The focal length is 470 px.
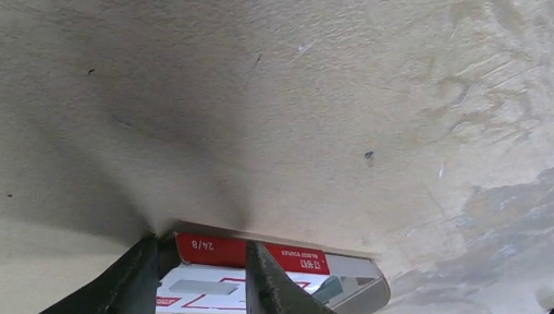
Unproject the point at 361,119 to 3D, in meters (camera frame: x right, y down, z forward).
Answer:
(0.021, -0.009, 0.120)

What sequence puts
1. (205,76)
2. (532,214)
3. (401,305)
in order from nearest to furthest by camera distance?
(205,76)
(532,214)
(401,305)

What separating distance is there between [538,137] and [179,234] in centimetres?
11.5

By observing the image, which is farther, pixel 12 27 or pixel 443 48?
pixel 443 48

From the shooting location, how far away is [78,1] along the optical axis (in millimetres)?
72

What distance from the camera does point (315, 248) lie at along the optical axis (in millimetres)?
181

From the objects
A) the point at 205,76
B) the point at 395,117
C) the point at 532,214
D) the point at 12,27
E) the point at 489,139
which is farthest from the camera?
the point at 532,214

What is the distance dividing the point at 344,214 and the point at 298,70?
0.08 m

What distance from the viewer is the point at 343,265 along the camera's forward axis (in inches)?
7.46

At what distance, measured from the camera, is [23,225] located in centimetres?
11.7

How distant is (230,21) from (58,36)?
0.03 metres

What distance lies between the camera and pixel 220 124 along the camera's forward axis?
0.348ft

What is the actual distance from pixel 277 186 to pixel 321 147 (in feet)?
0.06

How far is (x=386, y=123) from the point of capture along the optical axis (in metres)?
0.12

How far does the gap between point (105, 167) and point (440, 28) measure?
0.08 metres

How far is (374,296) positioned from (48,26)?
17.3 centimetres

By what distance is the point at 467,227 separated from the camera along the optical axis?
20.4 centimetres

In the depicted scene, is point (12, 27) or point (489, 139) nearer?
point (12, 27)

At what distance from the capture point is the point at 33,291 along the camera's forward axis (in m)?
0.15

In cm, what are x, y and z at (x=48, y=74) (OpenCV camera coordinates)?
(-4.2, -1.5, 8.2)

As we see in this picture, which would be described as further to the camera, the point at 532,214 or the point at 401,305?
the point at 401,305

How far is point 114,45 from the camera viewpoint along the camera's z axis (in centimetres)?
8.1

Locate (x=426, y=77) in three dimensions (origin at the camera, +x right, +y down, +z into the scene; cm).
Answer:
(3.4, -1.8, 11.3)
